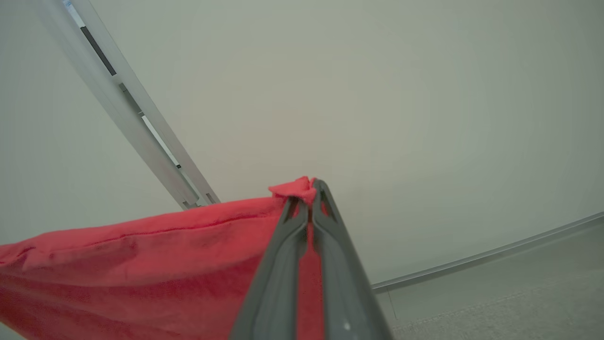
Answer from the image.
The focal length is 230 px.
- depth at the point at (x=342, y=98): 40.0 cm.
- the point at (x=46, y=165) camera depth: 43.2 cm.
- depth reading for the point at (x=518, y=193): 49.4 cm.
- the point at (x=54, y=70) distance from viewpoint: 37.0 cm.
